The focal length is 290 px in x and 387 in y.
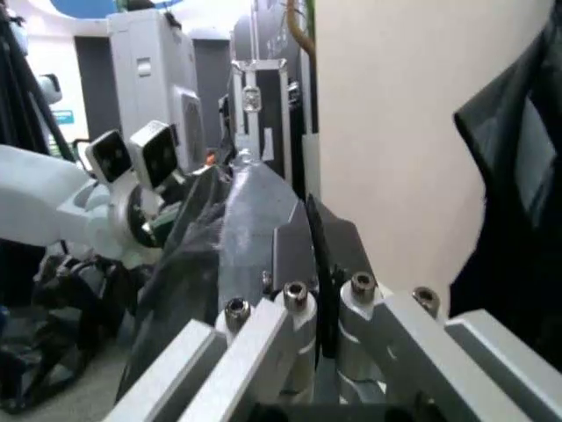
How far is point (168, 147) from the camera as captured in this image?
0.32 metres

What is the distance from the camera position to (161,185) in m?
0.32

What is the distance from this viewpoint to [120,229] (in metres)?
0.39

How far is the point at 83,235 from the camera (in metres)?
0.40

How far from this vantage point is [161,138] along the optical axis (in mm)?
308
